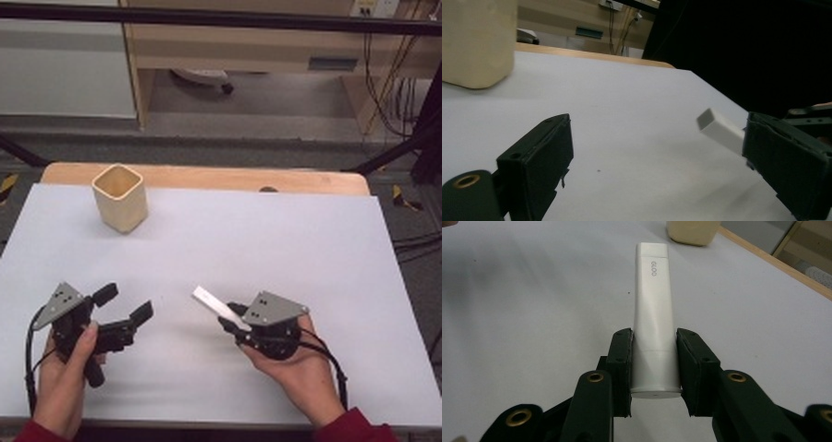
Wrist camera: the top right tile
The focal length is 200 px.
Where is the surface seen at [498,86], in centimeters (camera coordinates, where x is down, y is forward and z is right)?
(-3.2, 26.1, -18.2)

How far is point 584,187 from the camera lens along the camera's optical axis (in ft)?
0.609

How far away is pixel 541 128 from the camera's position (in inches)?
3.09

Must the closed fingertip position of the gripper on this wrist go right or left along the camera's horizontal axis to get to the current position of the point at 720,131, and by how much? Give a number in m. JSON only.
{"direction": "right", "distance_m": 0.064}

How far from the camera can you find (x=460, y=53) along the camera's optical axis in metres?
0.206

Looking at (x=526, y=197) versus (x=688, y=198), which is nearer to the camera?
(x=526, y=197)

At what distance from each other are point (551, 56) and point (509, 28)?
0.150m

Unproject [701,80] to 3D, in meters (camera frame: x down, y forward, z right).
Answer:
(-0.093, 0.627, 0.207)

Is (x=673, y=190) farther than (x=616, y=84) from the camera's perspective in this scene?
No

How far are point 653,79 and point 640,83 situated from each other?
6.5cm

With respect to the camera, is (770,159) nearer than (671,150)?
Yes

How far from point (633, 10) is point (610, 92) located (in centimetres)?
141.9

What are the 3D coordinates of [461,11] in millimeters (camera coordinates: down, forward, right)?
(-92, 185, -163)

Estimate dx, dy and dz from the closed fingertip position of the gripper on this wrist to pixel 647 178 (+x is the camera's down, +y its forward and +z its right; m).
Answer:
(0.070, 0.108, 0.002)

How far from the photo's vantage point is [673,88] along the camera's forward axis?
0.484 meters

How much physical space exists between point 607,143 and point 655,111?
0.443 ft

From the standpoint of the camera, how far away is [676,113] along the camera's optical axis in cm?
37.6

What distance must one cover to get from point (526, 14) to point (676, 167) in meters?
1.376

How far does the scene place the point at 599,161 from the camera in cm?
21.7

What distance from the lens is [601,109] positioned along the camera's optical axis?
300 millimetres

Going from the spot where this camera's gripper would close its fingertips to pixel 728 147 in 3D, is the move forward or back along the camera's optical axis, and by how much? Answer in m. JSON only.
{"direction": "forward", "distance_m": 0.076}

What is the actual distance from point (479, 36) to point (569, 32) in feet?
4.422

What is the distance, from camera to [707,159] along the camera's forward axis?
29.2cm

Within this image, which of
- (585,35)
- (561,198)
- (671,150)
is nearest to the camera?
(561,198)

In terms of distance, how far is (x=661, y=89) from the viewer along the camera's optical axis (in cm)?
44.6

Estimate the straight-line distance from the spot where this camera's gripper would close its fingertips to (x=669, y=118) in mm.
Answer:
245

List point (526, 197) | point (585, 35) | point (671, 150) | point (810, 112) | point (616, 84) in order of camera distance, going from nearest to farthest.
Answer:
1. point (526, 197)
2. point (810, 112)
3. point (671, 150)
4. point (616, 84)
5. point (585, 35)
